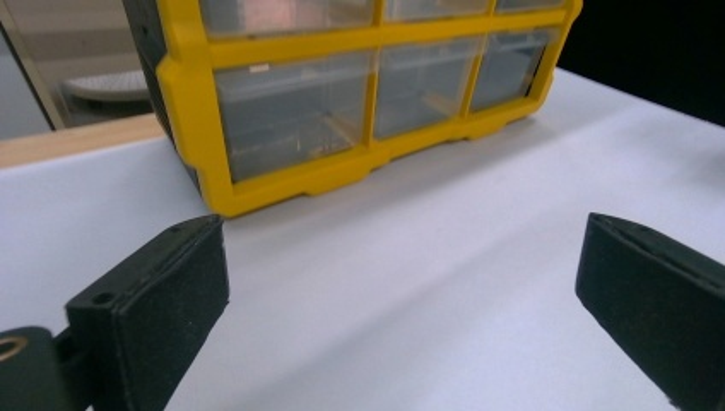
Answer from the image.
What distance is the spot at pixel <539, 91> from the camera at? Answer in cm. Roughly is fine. 42 centimeters from the camera.
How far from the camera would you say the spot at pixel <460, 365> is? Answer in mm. The depth is 193 millimeters.
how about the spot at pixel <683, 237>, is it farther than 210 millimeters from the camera yes
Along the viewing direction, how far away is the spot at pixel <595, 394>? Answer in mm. 187 millimeters.
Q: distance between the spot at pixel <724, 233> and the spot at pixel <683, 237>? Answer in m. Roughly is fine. About 0.04 meters, straight-line.
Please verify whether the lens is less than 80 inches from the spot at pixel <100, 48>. yes
